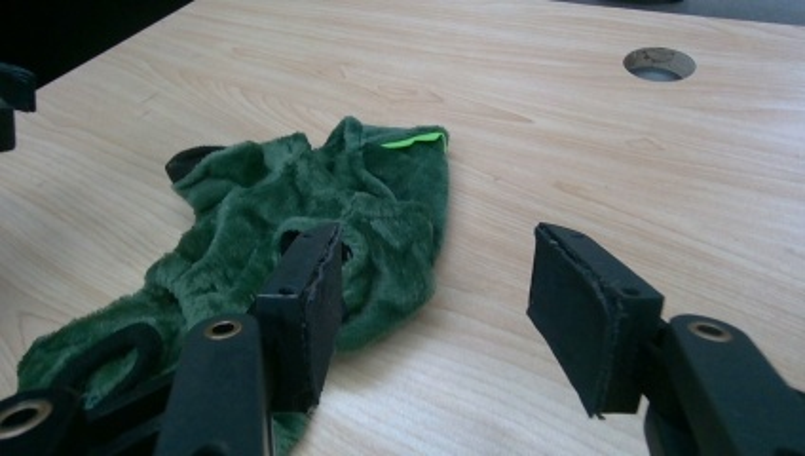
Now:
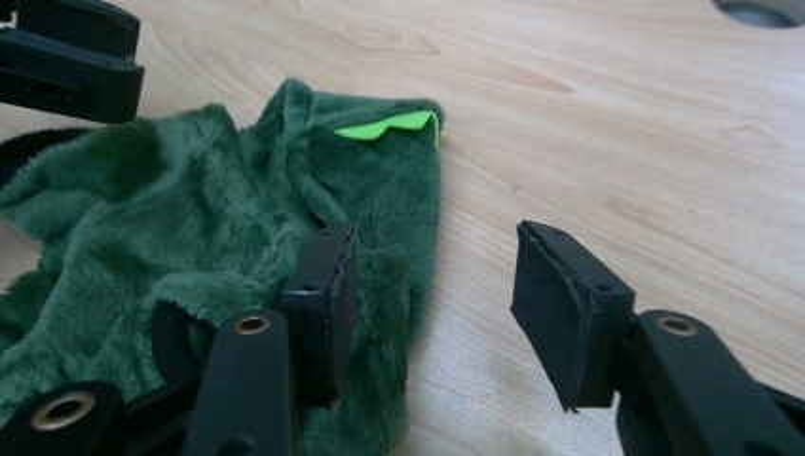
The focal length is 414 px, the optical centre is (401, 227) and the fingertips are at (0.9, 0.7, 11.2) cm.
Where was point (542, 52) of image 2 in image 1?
[512, 99]
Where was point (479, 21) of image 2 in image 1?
[470, 81]
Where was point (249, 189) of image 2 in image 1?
[327, 180]
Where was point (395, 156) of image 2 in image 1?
[420, 156]
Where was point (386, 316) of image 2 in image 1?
[420, 230]
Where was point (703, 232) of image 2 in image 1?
[614, 198]
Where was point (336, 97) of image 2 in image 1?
[377, 128]
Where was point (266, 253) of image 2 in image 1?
[344, 211]
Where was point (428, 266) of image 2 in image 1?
[442, 216]
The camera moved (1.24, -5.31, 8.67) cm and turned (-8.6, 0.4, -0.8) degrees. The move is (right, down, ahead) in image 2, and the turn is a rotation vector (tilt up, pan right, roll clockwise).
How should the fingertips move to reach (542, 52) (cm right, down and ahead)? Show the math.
Match in image 1: (512, 99)
Lens distortion: small
Without the rotation = (512, 99) rotated by (8.6, -0.4, 0.8) degrees = (518, 29)
Disparity in x = 518 - 542 = -24 px
Pixels from centre = 518 - 401 = 117 px
Depth = (focal length · move right - pixels from centre · move ahead) / disparity = (414 · 1.24 - 117 · 8.67) / (-24) = (513.36 - 1014.39) / (-24) = -501.03 / (-24) = 20.9 cm
Right of the camera = (x - centre x) · depth / focal length = (542 - 401) · 20.9 / 414 = 7.1 cm
Down from the camera = (y - centre y) · depth / focal length = (52 - 227) · 20.9 / 414 = -8.8 cm
Offset = (right, down, depth) - fingertips = (7.1, -8.8, 20.9) - (0.9, 0.7, 11.2) = (6.2, -9.5, 9.7) cm
Is that point where the fingertips would close? no
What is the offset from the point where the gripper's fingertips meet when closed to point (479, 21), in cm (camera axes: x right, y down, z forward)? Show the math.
Match in image 1: (470, 81)
Lens distortion: small
Without the rotation = (470, 81) rotated by (8.6, -0.4, 0.8) degrees = (474, 8)
Disparity in y = 8 - 21 = -13 px
Pixels from centre = 8 - 227 = -219 px
Depth = (focal length · move down - pixels from centre · move ahead) / disparity = (414 · (-5.31) - (-219) · 8.67) / (-13) = (-2198.34 - (-1898.73)) / (-13) = -299.61 / (-13) = 23.0 cm
Right of the camera = (x - centre x) · depth / focal length = (479 - 401) · 23.0 / 414 = 4.3 cm
Down from the camera = (y - centre y) · depth / focal length = (21 - 227) · 23.0 / 414 = -11.4 cm
Offset = (right, down, depth) - fingertips = (4.3, -11.4, 23.0) - (0.9, 0.7, 11.2) = (3.4, -12.1, 11.8) cm
Is that point where the fingertips would close? no
